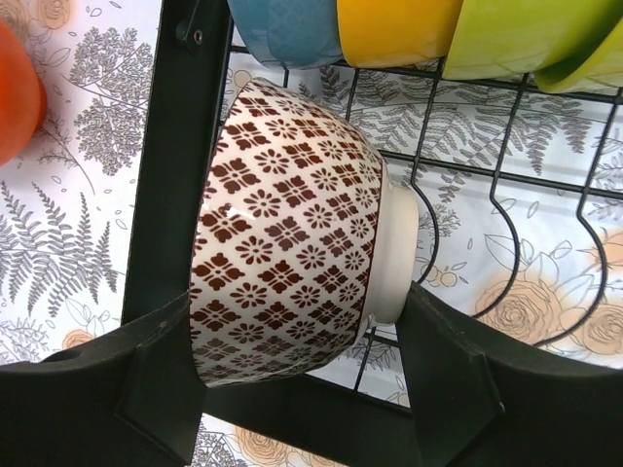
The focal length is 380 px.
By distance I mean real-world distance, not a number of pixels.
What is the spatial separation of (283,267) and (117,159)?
0.199 meters

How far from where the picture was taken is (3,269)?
0.945 feet

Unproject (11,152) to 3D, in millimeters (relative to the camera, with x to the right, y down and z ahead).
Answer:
(-177, -51, 223)

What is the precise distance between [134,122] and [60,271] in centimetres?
12.5

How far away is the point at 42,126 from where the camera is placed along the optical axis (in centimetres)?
25.8

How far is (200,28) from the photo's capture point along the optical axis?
0.518 ft

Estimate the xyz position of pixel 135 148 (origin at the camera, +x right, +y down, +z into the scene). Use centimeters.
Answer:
(-11.1, -5.7, 24.1)

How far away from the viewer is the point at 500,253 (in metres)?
0.193

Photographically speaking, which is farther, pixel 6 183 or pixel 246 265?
pixel 6 183

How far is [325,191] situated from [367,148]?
0.101 feet

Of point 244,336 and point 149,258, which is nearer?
point 244,336

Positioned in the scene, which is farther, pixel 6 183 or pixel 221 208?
pixel 6 183

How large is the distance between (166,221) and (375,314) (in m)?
0.107

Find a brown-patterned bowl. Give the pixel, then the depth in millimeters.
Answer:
[282, 243], 97 millimeters

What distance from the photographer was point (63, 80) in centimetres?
24.8

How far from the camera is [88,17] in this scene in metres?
0.236

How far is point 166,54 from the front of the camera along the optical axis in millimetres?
150

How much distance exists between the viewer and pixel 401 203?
12.0 cm
